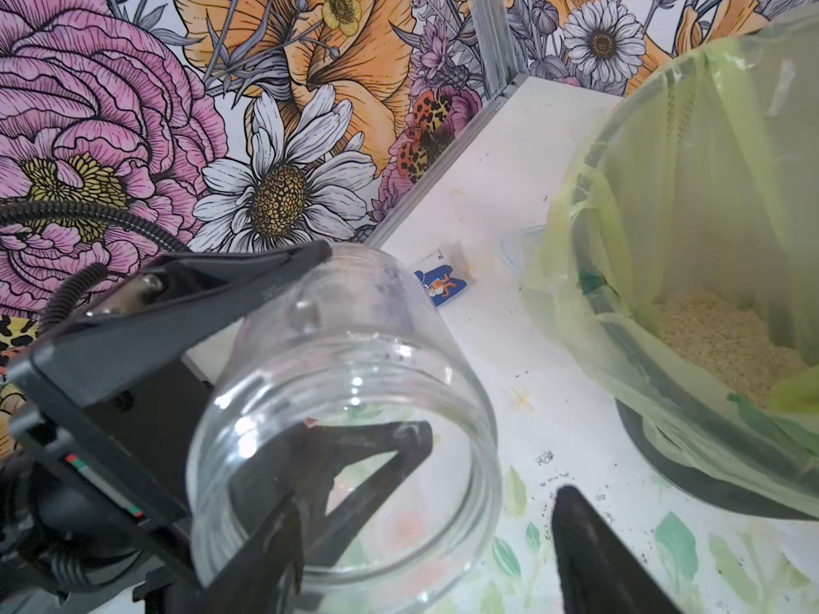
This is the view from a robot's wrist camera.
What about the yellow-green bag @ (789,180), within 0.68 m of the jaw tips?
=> yes
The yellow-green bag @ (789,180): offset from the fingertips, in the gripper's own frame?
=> 0.221 m to the right, 0.030 m up and 0.183 m forward
